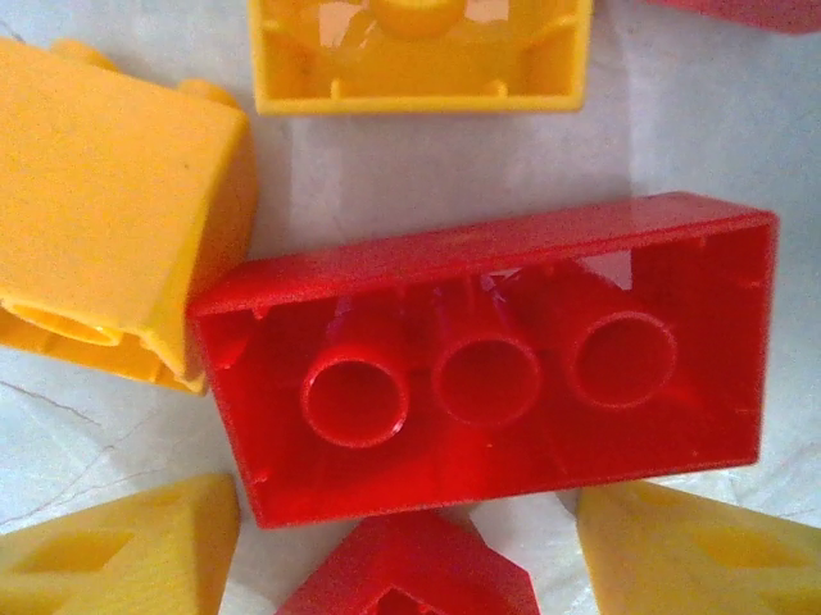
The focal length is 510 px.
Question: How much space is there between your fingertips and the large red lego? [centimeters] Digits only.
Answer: 4.3

